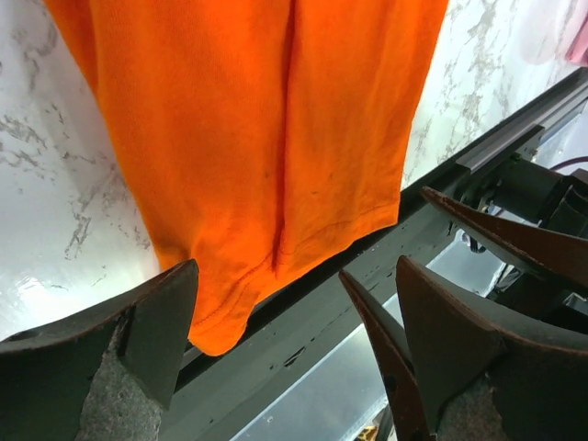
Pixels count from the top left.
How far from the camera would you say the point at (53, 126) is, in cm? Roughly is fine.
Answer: Roughly 11 centimeters from the viewpoint.
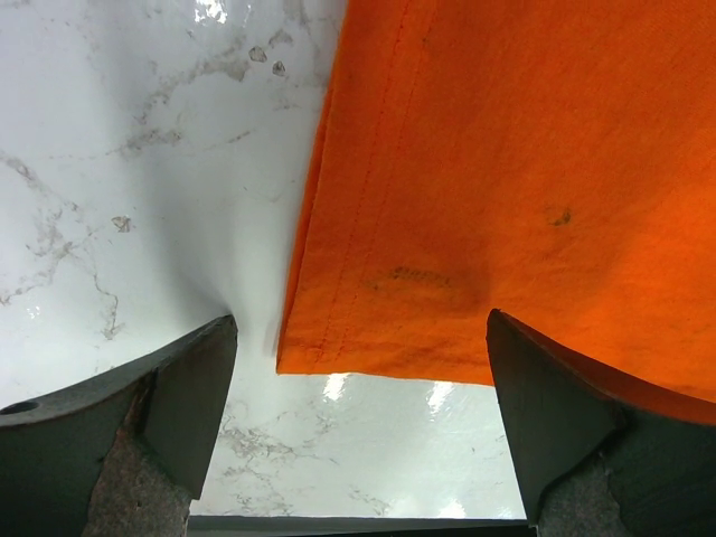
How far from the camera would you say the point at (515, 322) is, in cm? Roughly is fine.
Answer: Roughly 13 centimeters from the viewpoint.
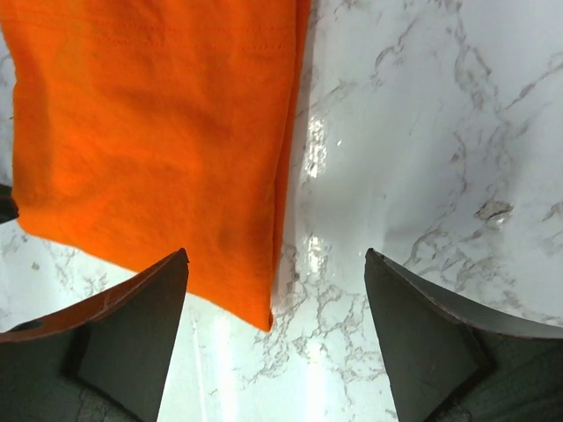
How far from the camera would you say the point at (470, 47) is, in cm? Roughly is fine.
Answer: Roughly 12 centimeters from the viewpoint.
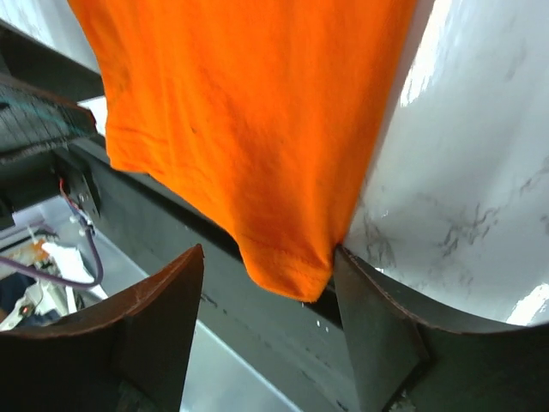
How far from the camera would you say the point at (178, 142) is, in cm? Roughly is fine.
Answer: Roughly 17 centimeters from the viewpoint.
